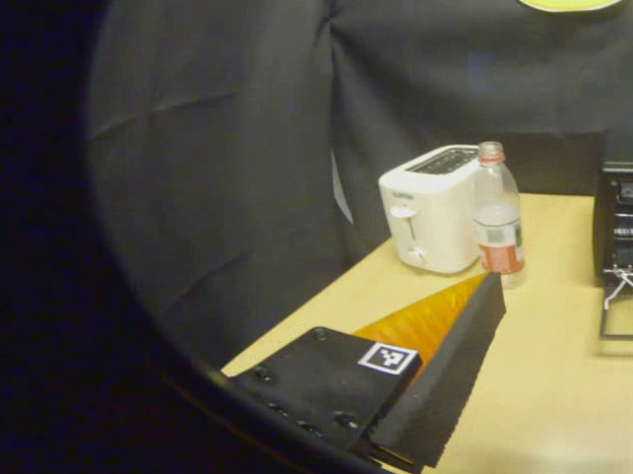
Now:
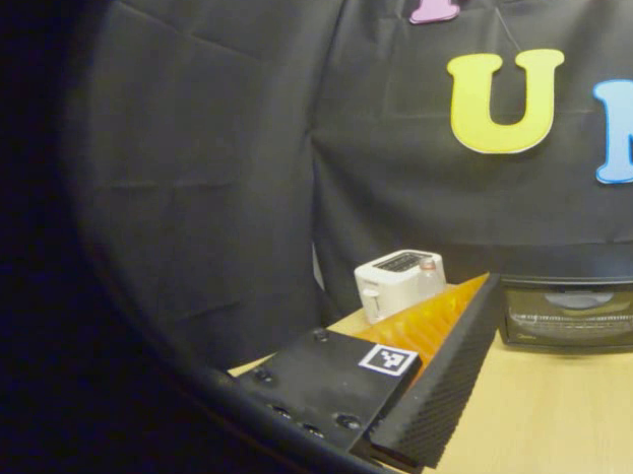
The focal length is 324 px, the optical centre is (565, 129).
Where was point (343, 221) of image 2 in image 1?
[371, 120]
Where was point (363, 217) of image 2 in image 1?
[396, 111]
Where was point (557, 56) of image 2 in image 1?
out of view
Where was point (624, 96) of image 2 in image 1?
out of view
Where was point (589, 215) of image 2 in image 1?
out of view
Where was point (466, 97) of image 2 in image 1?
out of view
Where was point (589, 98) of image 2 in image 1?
out of view
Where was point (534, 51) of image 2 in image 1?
out of view
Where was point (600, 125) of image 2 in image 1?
out of view
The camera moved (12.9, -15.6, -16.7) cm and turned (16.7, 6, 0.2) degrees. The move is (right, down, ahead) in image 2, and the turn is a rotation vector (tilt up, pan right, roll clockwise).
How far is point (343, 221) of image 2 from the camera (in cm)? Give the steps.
Same point in image 1: (371, 120)
Lens distortion: too large to triangulate
Estimated depth ~ 84.3 cm
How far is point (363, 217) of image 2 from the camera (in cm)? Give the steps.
Same point in image 1: (396, 111)
Lens distortion: too large to triangulate
Estimated depth ~ 85.6 cm
